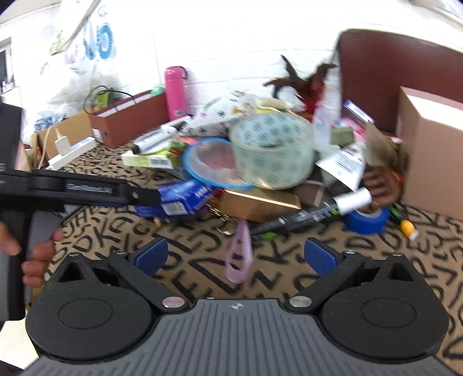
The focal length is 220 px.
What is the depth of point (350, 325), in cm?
4.1
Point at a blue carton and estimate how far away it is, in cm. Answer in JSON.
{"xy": [184, 197], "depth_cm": 21.0}
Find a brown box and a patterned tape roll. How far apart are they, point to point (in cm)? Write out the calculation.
Brown box: at (130, 116), depth ≈ 58.7 cm
Patterned tape roll: at (264, 162), depth ≈ 20.6 cm
Gap across the image ≈ 40.7 cm
Depth gap = 58.7 - 20.6 = 38.1 cm
Total distance = √(gap across the image² + depth gap²) = √(40.7² + 38.1²) = 55.8 cm
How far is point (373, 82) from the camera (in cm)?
36.7
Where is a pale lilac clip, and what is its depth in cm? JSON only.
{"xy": [238, 276], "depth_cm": 18.8}
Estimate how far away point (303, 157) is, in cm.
21.0
